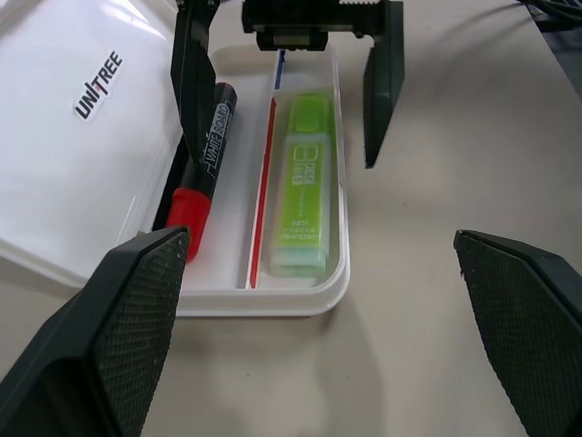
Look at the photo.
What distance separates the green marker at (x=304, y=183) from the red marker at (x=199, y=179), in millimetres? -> 52 mm or so.
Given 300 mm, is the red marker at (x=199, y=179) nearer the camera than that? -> Yes
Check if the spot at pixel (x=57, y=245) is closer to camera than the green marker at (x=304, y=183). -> Yes
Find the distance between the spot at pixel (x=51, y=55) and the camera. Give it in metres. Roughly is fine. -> That's 0.18 m.
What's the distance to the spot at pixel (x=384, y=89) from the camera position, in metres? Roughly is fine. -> 0.15 m.
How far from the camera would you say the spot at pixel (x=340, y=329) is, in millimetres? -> Depth: 154 mm.
